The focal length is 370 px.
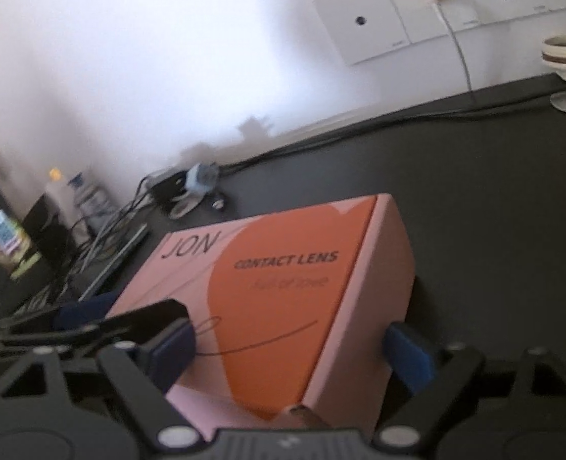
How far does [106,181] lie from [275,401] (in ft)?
2.253

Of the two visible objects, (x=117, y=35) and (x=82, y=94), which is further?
(x=82, y=94)

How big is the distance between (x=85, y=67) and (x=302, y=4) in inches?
14.99

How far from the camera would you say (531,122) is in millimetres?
258

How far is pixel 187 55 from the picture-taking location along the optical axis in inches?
18.16

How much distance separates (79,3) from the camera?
1.456 ft

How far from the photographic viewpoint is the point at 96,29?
0.469 metres

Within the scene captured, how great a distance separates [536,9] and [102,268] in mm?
587

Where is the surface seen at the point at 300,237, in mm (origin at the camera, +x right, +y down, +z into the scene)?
(8, 3, 165)

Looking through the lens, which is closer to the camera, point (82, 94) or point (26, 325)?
point (26, 325)

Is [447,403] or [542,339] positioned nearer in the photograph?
[447,403]

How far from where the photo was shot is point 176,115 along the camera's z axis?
535 mm

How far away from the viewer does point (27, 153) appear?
726 millimetres

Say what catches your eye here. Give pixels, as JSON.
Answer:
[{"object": "box", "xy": [284, 293]}]

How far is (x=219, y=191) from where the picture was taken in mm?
457

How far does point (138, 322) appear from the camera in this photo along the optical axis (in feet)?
0.499

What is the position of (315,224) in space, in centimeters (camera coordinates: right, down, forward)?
(1.4, -0.3, 16.8)

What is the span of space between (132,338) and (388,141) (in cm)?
29.7
